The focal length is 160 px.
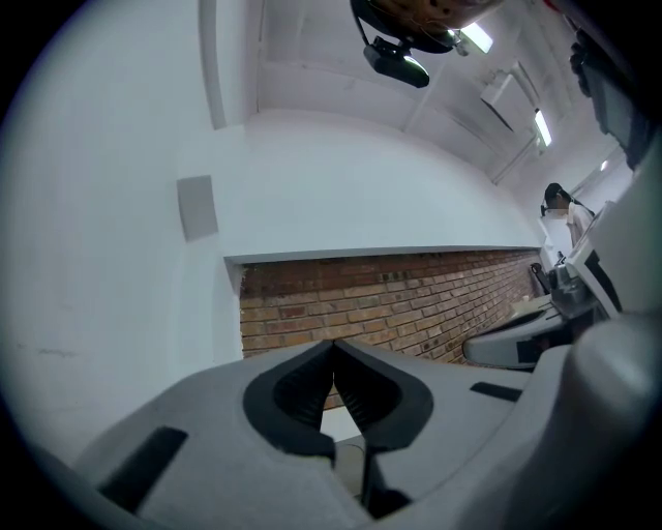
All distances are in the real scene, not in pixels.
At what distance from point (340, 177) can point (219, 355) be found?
100.8 cm

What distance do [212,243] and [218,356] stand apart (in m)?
0.40

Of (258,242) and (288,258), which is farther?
(288,258)

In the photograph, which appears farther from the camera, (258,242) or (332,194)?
(332,194)

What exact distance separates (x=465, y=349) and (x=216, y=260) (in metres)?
1.40

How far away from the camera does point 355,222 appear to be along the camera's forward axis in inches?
28.79

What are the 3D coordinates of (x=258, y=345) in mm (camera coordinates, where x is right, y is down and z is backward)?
(-311, 340, -581)

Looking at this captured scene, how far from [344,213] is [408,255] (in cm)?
49.7

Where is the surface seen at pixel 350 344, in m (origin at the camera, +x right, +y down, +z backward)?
(0.012, 0.054, -0.098)

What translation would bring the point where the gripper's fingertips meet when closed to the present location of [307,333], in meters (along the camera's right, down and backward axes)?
(-0.113, 0.248, -0.533)

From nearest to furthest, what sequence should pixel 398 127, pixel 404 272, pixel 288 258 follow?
pixel 288 258, pixel 404 272, pixel 398 127

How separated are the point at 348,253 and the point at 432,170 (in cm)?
136.0

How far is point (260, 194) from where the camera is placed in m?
0.68

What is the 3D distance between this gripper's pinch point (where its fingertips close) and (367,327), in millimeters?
663

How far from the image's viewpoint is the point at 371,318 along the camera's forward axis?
0.73 meters

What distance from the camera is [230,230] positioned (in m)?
0.58

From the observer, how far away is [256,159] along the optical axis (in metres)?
0.77

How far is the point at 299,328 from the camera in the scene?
645 mm

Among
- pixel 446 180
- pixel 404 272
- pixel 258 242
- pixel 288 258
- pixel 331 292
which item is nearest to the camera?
pixel 258 242

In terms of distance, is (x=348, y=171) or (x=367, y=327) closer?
(x=367, y=327)

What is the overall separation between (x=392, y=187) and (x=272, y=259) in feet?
2.77

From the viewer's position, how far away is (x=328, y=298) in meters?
0.72

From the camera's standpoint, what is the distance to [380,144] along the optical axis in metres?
1.19

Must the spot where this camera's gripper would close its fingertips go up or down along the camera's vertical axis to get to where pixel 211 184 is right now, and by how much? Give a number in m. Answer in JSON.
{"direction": "up", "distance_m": 0.340}

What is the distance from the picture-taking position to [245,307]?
63.1 cm

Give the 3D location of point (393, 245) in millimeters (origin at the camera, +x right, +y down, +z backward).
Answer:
(303, -93, -731)

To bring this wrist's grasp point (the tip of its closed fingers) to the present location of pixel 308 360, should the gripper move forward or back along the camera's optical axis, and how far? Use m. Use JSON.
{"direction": "back", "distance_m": 0.031}
